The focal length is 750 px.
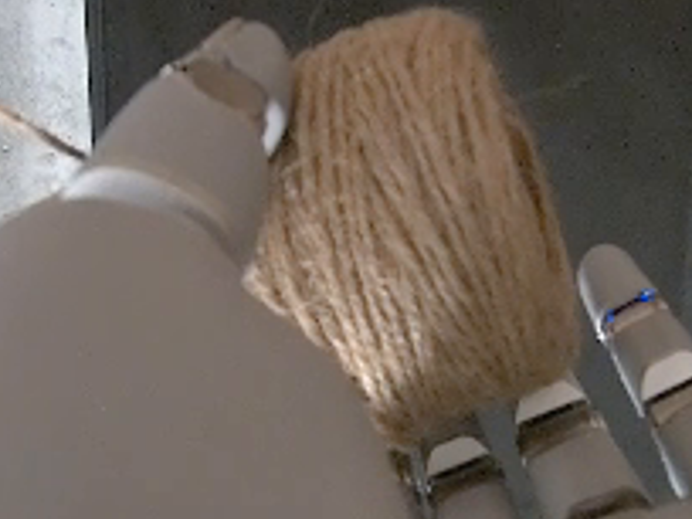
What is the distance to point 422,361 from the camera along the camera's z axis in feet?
0.389

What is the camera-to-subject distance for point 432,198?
11.7cm

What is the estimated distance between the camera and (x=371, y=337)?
0.389 feet

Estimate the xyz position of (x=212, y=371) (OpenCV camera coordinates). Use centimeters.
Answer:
(-1.0, 0.8, 5.8)

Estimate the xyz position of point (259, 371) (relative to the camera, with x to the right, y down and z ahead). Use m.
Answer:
(-0.007, 0.008, 0.060)

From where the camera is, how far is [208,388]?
0.057m

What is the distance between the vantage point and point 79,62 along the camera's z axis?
3.145ft

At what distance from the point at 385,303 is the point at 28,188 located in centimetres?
89.6

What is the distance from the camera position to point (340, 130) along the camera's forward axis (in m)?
0.122

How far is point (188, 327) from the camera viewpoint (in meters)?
0.060

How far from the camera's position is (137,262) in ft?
0.211

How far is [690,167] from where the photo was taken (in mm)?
389

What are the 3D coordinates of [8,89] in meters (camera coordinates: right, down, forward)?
(-0.376, -0.167, 0.905)

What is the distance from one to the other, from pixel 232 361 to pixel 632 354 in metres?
0.093
